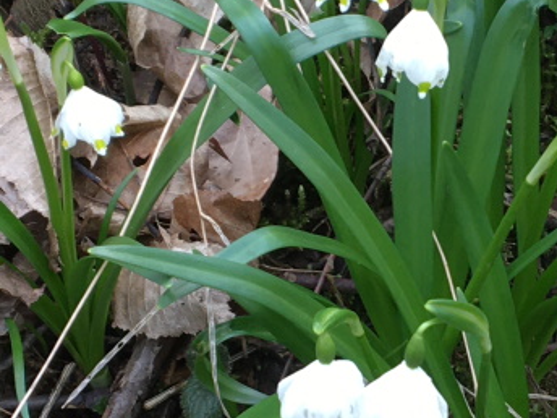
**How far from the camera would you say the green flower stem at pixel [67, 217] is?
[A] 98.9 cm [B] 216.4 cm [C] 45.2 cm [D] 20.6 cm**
C

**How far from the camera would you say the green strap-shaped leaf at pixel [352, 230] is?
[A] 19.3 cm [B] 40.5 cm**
B

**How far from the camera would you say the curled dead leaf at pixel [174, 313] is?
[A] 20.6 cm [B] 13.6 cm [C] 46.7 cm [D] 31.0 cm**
C

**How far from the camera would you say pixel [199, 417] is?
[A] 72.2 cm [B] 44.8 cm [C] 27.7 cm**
B

